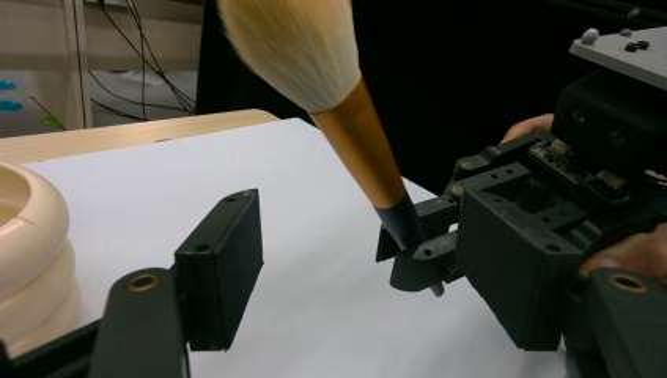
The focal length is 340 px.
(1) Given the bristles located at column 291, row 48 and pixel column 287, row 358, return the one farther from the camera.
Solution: pixel column 287, row 358
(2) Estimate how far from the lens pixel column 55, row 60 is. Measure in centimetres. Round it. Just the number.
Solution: 127
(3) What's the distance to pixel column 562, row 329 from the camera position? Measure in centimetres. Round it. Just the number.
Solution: 8
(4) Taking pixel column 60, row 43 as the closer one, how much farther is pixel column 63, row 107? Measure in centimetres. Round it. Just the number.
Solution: 22
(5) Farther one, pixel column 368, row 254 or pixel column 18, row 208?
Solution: pixel column 368, row 254
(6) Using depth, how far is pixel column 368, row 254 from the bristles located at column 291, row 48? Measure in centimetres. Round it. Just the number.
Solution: 33
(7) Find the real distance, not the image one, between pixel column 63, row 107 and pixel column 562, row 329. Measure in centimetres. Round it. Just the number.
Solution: 190
